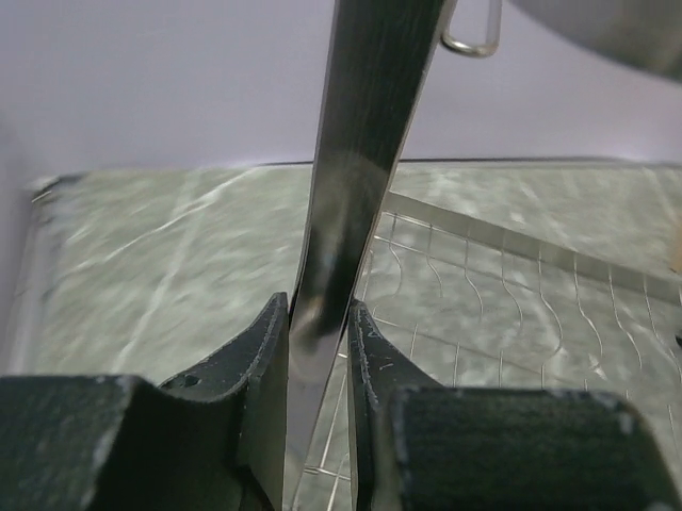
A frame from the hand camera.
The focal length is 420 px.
[request] camera-to-spot at 473,102 minus camera-to-spot at 142,30? Answer in a sentence.
[reply] It's 15.3 cm farther away.
[request] What's the distance to the spot at 310,29 from the camera position? Tell me briefly.
[reply] Around 39.8 cm.
[request] Which is at a greater distance from the camera, the spot at 99,326 or the spot at 628,80? Tell me briefly.
[reply] The spot at 628,80.
[request] At what distance from the camera does the spot at 265,327 appear? Tell me briefly.
[reply] About 10.9 cm.
